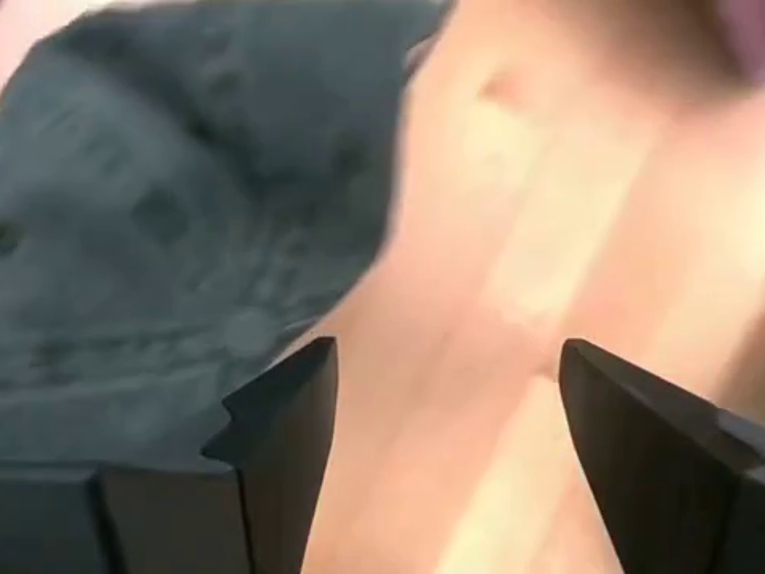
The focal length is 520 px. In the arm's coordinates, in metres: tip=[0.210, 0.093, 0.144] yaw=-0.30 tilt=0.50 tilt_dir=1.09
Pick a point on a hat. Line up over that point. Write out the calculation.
Hat: pixel (115, 220)
Where the gripper would land: (387, 367)
Gap right in the image ≈ -0.079 m
Gap up in the image ≈ 0.038 m
Image right, in the arm's axes = (cos(yaw), sin(yaw)) = (cos(-0.30), sin(-0.30)) = (0.955, -0.296)
Image up, in the arm's axes = (-sin(yaw), cos(yaw)) = (0.296, 0.955)
Move = gap right × image right + gap up × image up = -0.079 × (0.955, -0.296) + 0.038 × (0.296, 0.955) = (-0.064, 0.060) m
Target = tip + move = (0.210, 0.093) + (-0.064, 0.060) = (0.146, 0.153) m
Distance to move = √((-0.064)² + 0.060²) = 0.088 m
Lined up already (within 0.02 m)? 0.088 ≥ 0.02, so no
